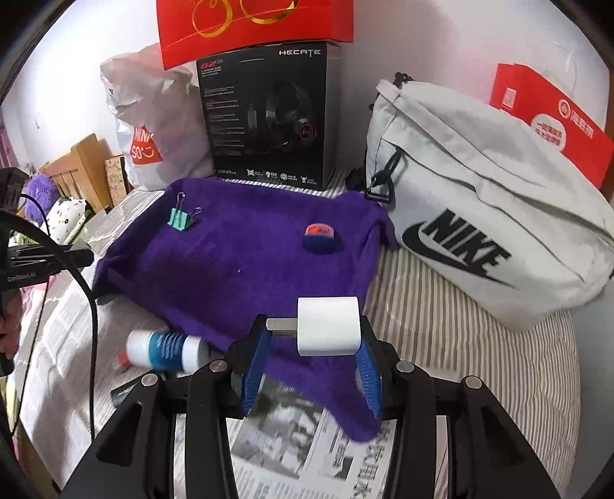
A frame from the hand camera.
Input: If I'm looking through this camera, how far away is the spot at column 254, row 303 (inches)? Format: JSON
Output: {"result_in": 9}
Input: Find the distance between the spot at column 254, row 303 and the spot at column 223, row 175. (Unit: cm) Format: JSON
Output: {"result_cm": 28}
